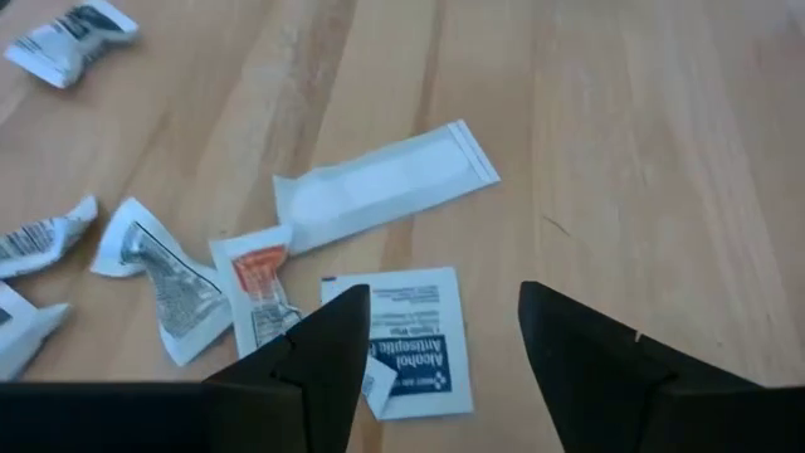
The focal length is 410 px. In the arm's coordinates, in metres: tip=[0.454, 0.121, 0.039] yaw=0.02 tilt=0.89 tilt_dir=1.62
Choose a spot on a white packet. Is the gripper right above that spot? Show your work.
White packet: at (354, 195)
Spot straight below the gripper: (438, 334)
Offset right in the picture ≈ -0.033 m
Offset up in the picture ≈ 0.055 m
Picture right, in the arm's axes = (cos(yaw), sin(yaw)) = (cos(0.02), sin(0.02)) = (1.000, 0.020)
Picture up, in the arm's axes = (-sin(yaw), cos(yaw)) = (-0.020, 1.000)
Move = offset right × picture right + offset up × picture up = -0.033 × (1.000, 0.020) + 0.055 × (-0.020, 1.000) = (-0.034, 0.054) m
Target = tip + move = (0.454, 0.121) + (-0.034, 0.054) = (0.420, 0.175) m
Distance to move = √((-0.034)² + 0.054²) = 0.064 m
Lined up (within 0.02 m)? 0.064 ≥ 0.02, so no
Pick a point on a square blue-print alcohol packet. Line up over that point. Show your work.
Square blue-print alcohol packet: at (418, 344)
Spot straight below the gripper: (438, 334)
Offset right in the picture ≈ -0.007 m
Offset up in the picture ≈ -0.003 m
Picture right, in the arm's axes = (cos(yaw), sin(yaw)) = (cos(0.02), sin(0.02)) = (1.000, 0.020)
Picture up, in the arm's axes = (-sin(yaw), cos(yaw)) = (-0.020, 1.000)
Move = offset right × picture right + offset up × picture up = -0.007 × (1.000, 0.020) + (-0.003) × (-0.020, 1.000) = (-0.007, -0.003) m
Target = tip + move = (0.454, 0.121) + (-0.007, -0.003) = (0.447, 0.118) m
Distance to move = √((-0.007)² + (-0.003)²) = 0.008 m
Lined up to begin with (within 0.02 m)? 0.008 < 0.02, so yes
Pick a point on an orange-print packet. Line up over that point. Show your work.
Orange-print packet: at (249, 256)
Spot straight below the gripper: (438, 334)
Offset right in the picture ≈ -0.068 m
Offset up in the picture ≈ 0.027 m
Picture right, in the arm's axes = (cos(yaw), sin(yaw)) = (cos(0.02), sin(0.02)) = (1.000, 0.020)
Picture up, in the arm's axes = (-sin(yaw), cos(yaw)) = (-0.020, 1.000)
Move = offset right × picture right + offset up × picture up = -0.068 × (1.000, 0.020) + 0.027 × (-0.020, 1.000) = (-0.069, 0.026) m
Target = tip + move = (0.454, 0.121) + (-0.069, 0.026) = (0.385, 0.147) m
Distance to move = √((-0.069)² + 0.026²) = 0.074 m
Lined up to begin with (within 0.02 m)? 0.074 ≥ 0.02, so no
